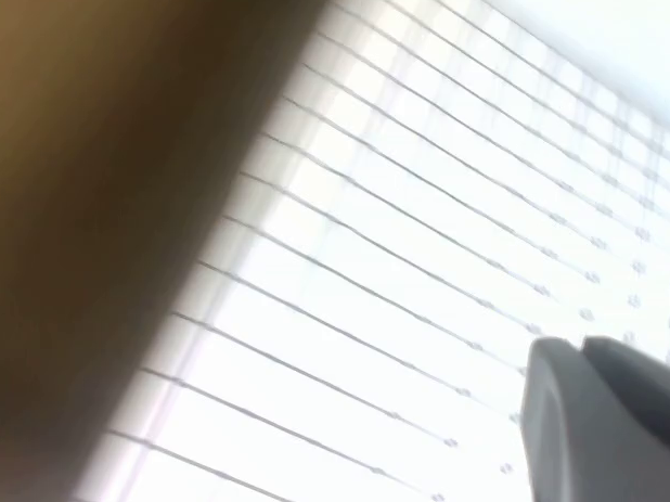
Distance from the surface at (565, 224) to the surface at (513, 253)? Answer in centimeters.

7.2

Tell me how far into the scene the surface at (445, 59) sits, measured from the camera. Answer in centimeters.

61.8

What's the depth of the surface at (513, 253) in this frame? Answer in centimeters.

55.6

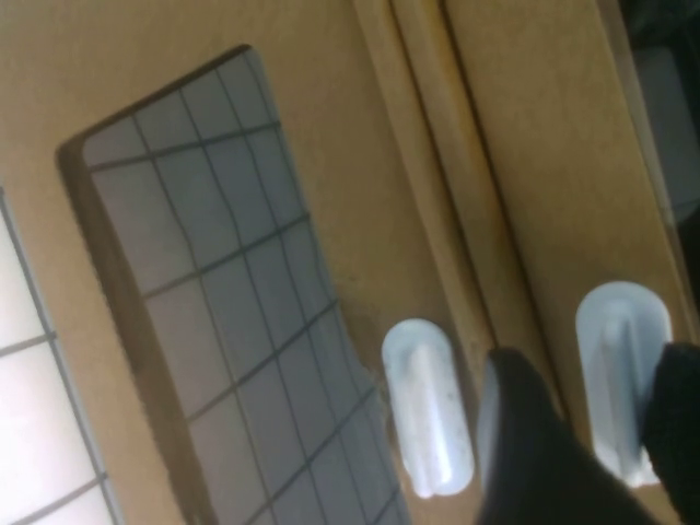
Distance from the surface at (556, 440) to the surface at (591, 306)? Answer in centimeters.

6.0

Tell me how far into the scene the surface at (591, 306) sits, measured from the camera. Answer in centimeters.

12.3

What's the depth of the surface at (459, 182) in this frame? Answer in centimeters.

12.9

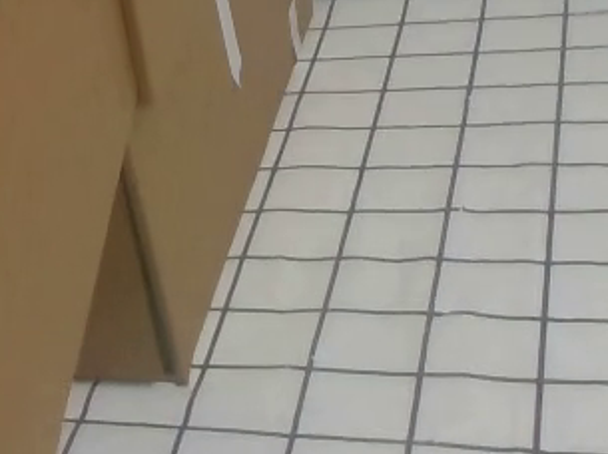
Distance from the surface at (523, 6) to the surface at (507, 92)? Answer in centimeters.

9.8

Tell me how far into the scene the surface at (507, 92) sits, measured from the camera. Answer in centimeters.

68.3

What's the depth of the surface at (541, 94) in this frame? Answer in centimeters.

67.6

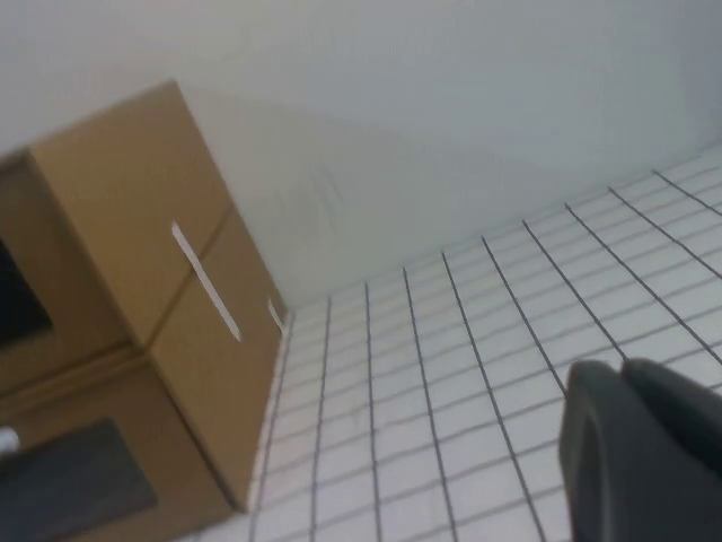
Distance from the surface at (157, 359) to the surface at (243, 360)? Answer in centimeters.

16.4

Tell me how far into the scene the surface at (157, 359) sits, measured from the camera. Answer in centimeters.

44.0

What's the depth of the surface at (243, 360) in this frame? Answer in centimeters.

60.0

